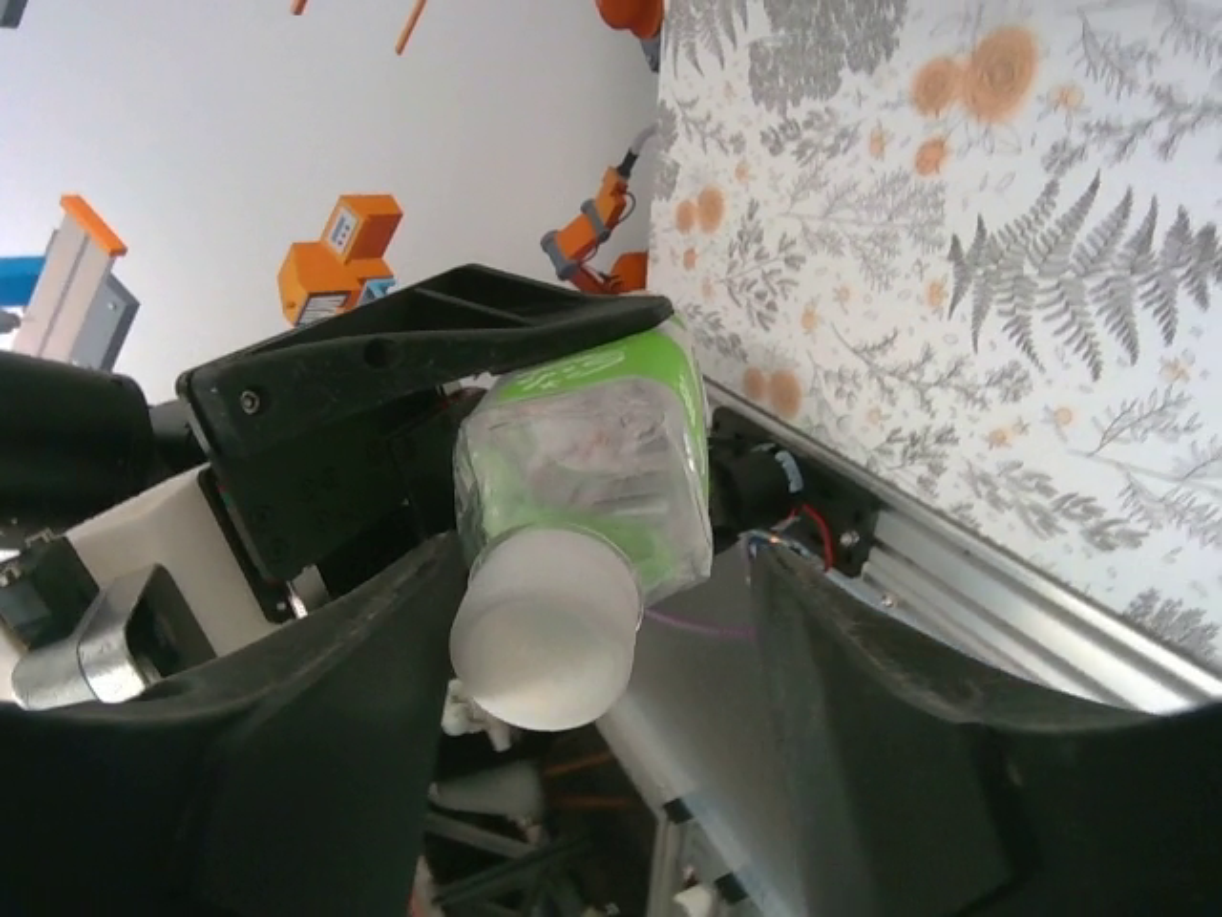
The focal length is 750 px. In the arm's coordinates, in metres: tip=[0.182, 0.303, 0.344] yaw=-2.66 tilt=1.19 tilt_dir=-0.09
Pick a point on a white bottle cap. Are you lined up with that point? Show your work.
White bottle cap: at (547, 637)
Spot straight below the gripper: (646, 543)
Error right in the picture ≈ 0.021 m (measured parallel to the ground, though from here the point appears left of the landing spot)
Error up in the picture ≈ -0.002 m
Picture right, in the arm's axes = (cos(yaw), sin(yaw)) = (cos(-2.66), sin(-2.66)) = (-0.886, -0.463)
Picture up, in the arm's axes = (-sin(yaw), cos(yaw)) = (0.463, -0.886)
Move = error right * picture right + error up * picture up = 0.021 * (-0.886, -0.463) + (-0.002) * (0.463, -0.886) = (-0.020, -0.008) m
New position = tip + move = (0.182, 0.303) + (-0.020, -0.008) = (0.162, 0.295) m
Length of the move = sqrt((-0.020)^2 + (-0.008)^2) = 0.022 m
Lined up (within 0.02 m)? 0.022 >= 0.02, so no
